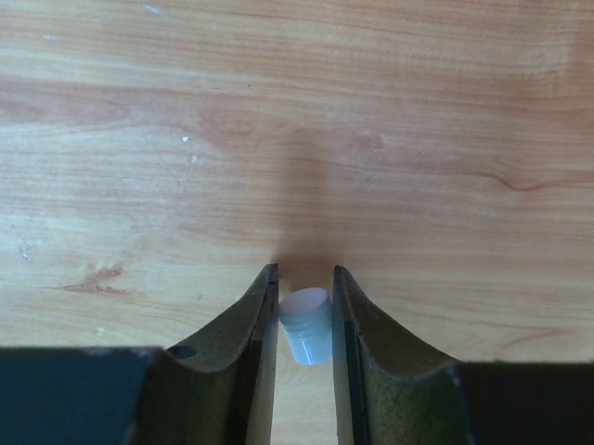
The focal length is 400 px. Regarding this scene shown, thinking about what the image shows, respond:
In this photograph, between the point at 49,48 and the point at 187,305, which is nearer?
the point at 49,48

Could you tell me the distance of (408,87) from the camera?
13.6cm

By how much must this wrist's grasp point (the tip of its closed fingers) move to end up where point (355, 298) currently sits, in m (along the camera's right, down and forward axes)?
(0.013, 0.002, -0.040)

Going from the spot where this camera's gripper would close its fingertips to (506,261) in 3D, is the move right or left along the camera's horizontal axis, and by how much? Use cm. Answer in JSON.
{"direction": "right", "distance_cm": 7.9}

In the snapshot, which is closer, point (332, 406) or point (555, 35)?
point (555, 35)

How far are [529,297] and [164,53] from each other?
165 millimetres

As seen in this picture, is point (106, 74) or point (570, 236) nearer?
point (106, 74)

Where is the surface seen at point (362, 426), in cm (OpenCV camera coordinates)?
(1.2, 3.9, 7.5)

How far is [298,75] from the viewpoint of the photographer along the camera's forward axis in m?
0.133

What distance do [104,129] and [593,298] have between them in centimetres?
20.0

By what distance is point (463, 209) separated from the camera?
149 millimetres

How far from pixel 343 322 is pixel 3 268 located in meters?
0.127

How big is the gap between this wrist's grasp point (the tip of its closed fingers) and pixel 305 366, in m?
0.044

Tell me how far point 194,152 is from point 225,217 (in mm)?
25

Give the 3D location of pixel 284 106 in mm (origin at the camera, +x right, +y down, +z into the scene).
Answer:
(-4, -39, 136)

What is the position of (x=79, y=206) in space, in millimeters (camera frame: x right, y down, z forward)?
(-76, -6, 143)

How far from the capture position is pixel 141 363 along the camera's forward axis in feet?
0.116

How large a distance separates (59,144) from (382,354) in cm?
12.5

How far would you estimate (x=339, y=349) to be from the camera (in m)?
0.124

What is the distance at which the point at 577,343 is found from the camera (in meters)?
0.168

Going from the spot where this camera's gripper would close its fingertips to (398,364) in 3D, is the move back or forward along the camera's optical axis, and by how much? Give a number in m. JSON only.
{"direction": "back", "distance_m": 0.083}

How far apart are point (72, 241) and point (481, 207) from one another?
5.93 inches

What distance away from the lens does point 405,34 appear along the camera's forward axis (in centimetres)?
13.1

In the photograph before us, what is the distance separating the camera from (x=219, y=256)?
0.492 feet

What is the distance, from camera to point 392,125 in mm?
139
